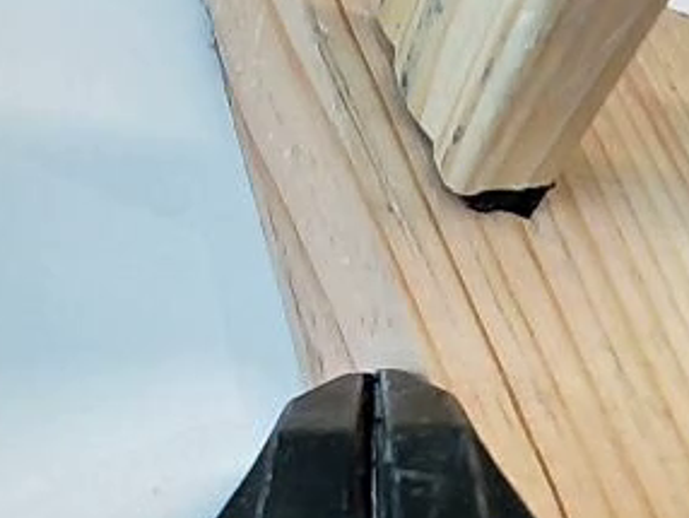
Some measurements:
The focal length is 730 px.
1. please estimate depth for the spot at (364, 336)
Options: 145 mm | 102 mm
102 mm
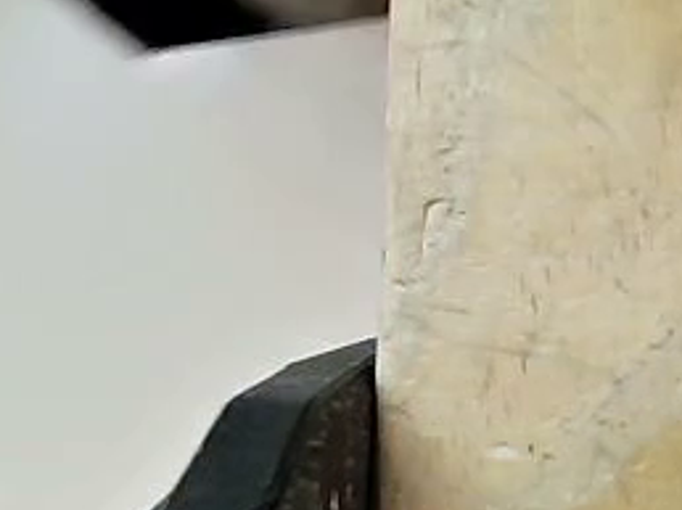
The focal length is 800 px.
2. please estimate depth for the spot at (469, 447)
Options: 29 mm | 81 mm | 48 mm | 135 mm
81 mm
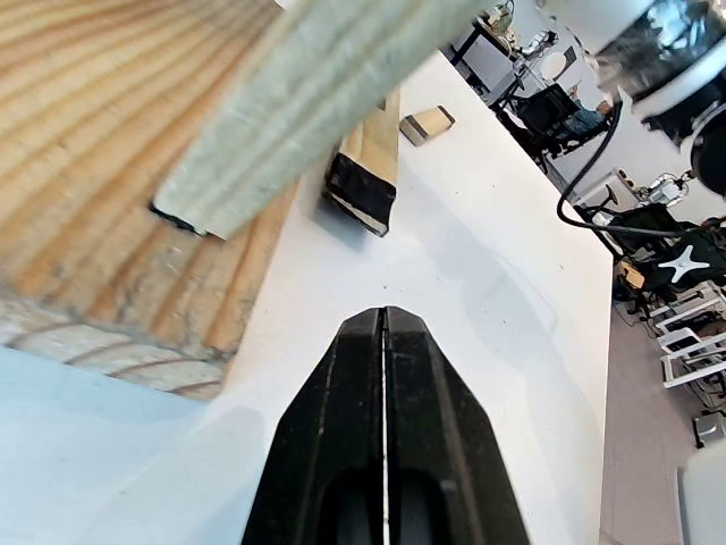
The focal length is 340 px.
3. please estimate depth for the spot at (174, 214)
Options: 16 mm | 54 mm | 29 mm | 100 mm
100 mm
